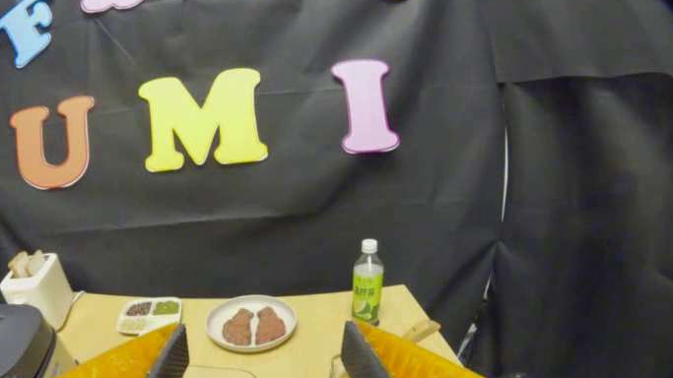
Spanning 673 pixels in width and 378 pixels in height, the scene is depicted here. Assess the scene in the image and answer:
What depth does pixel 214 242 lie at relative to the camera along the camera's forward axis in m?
0.837

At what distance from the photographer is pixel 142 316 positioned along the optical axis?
58.0 centimetres

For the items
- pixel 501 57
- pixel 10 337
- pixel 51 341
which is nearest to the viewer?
pixel 10 337

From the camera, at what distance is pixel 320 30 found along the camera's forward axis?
828 mm

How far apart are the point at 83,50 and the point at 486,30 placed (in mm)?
1326

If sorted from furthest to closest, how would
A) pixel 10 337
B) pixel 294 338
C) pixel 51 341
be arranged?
pixel 294 338 → pixel 51 341 → pixel 10 337

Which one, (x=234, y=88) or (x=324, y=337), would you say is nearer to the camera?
(x=324, y=337)

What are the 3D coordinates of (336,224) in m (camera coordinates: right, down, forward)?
(0.002, 0.117, 0.913)

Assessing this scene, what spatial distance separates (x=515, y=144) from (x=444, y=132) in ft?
0.847

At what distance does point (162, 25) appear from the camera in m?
0.698

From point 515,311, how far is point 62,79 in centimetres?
168.2

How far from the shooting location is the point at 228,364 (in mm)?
485

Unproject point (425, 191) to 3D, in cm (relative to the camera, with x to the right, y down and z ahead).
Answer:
(27.5, 0.6, 94.6)

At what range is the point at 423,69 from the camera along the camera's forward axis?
0.903 meters

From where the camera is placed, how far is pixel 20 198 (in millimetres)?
590

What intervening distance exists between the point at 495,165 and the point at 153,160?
1.059 m

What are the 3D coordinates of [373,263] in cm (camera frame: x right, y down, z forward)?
(8.0, 16.6, 61.8)

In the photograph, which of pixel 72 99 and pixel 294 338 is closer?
pixel 294 338

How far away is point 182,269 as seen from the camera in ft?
2.690

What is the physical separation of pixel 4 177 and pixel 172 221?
0.606 meters

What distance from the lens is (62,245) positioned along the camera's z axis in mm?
675

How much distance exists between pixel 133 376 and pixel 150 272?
0.888 metres

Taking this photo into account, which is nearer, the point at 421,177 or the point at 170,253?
the point at 170,253
